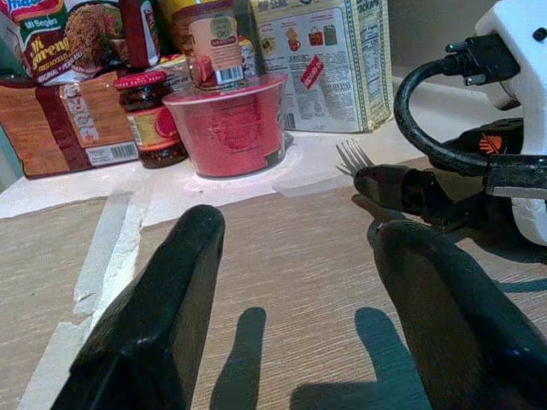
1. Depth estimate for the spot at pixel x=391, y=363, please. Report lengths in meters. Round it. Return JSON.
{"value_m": 0.14}
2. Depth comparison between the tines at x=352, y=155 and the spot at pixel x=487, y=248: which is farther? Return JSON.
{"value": "tines at x=352, y=155"}
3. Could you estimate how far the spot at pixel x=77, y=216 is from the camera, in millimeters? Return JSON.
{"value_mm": 326}
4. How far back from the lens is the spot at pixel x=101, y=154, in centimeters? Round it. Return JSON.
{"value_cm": 45}
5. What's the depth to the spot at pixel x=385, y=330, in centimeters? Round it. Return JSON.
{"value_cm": 16}
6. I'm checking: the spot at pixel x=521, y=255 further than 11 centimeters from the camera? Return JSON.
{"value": true}
